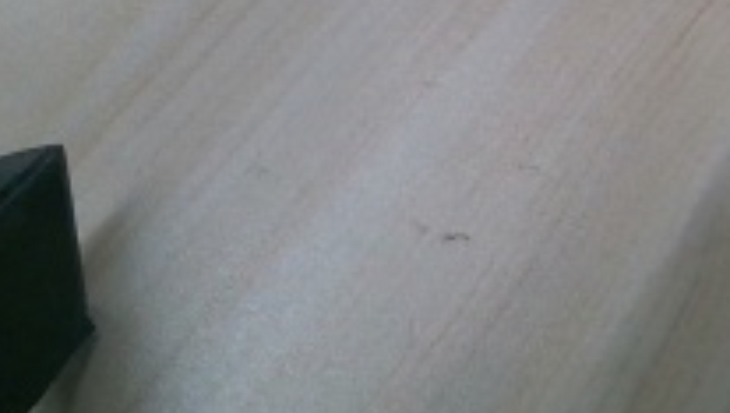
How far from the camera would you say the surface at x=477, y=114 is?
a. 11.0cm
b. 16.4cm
a.
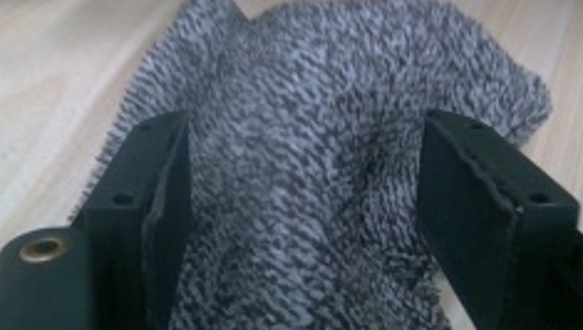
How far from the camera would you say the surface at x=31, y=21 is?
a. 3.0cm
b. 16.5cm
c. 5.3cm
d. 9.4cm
b.
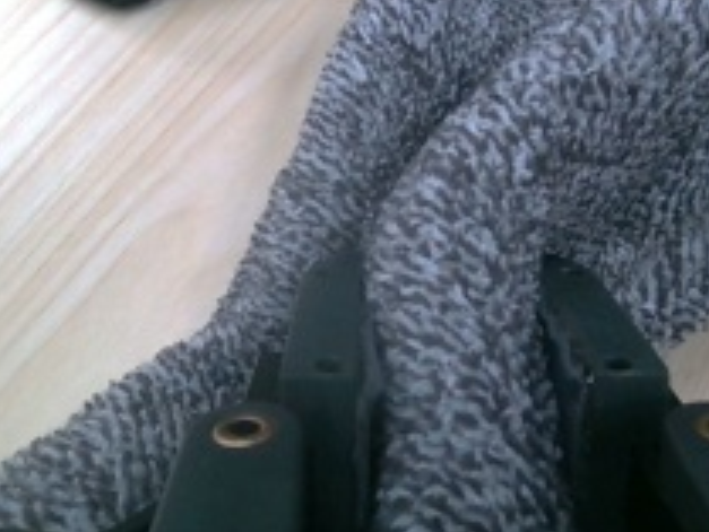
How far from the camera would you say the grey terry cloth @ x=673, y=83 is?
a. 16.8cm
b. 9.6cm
b.
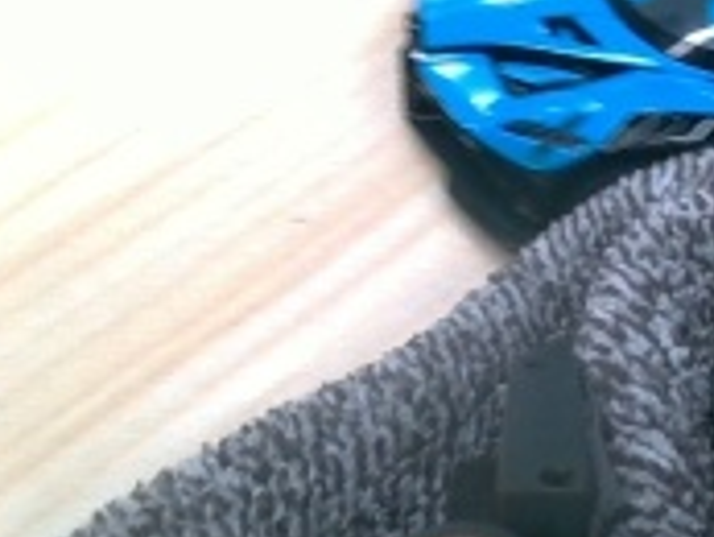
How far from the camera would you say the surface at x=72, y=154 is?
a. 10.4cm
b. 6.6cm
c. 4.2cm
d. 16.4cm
d.
